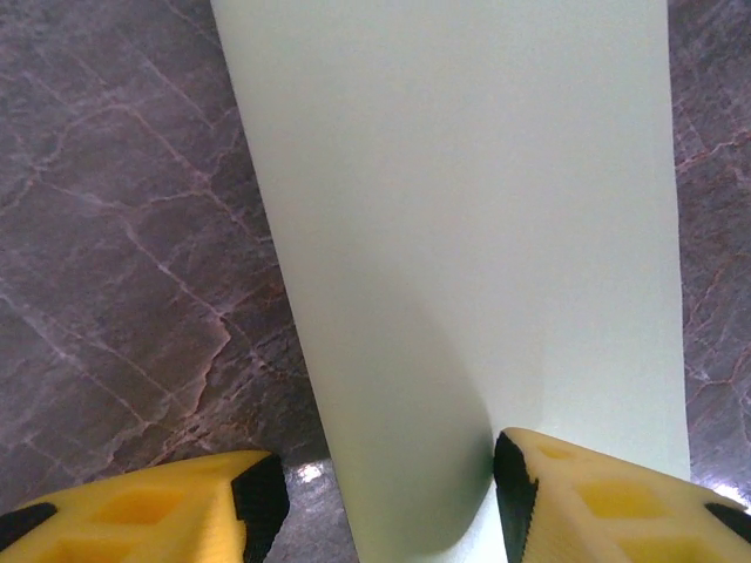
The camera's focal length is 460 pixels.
(1) Estimate the camera's range to the paper at x=469, y=211. I need it in centimeters. Roughly is fine.
Solution: 9 centimeters.
(2) What translation, sideways and vertical only, points the jaws at the paper at x=469, y=211? I need it in centimeters. Roughly is fine.
Solution: 2 centimeters right / 5 centimeters up.
